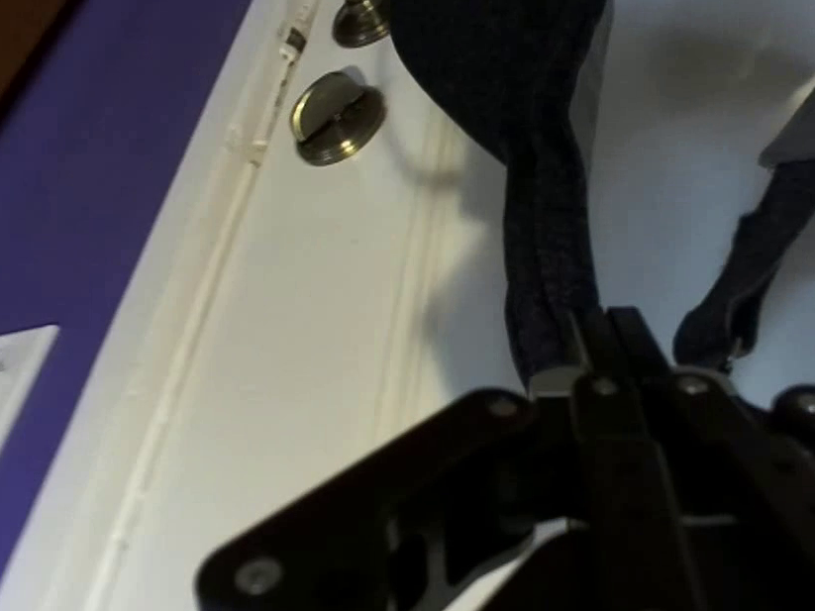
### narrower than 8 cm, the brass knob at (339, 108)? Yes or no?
Yes.

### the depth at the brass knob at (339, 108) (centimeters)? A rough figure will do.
44

